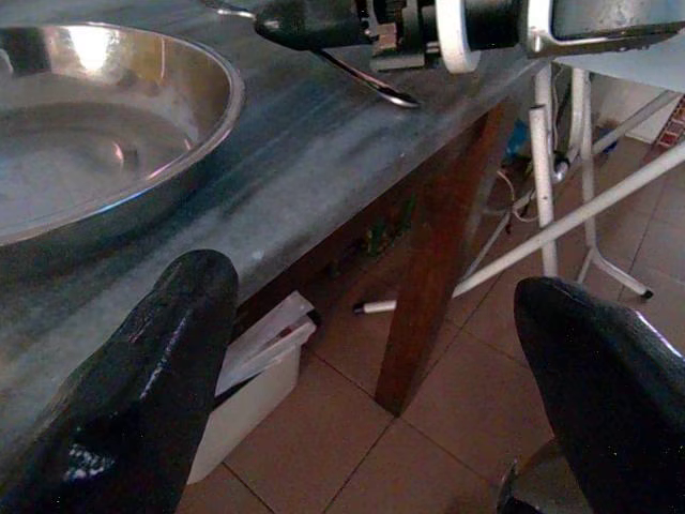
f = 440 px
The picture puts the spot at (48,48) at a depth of 194 millimetres.
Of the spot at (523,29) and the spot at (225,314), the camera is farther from the spot at (523,29).
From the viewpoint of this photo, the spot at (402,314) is 644 millimetres away.
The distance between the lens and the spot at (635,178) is 614 millimetres.
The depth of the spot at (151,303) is 75 millimetres.
